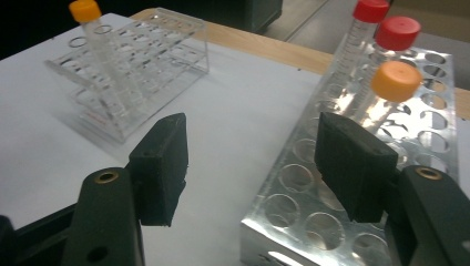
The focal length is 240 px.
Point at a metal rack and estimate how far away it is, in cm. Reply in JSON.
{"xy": [288, 221], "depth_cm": 12.6}
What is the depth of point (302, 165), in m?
0.149
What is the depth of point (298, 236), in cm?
12.1
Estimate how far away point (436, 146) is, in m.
0.158
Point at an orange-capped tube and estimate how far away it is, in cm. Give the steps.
Pixel: (396, 81)
Edge pixels: (386, 100), (405, 63)
Size in pixels = sqrt((405 - 386)^2 + (100 - 63)^2) = 42 px
Actual size ≈ 2.1 cm
Distance from the camera = focal length * actual size / size in pixels = 240 * 2.1 / 42 = 12.0 cm
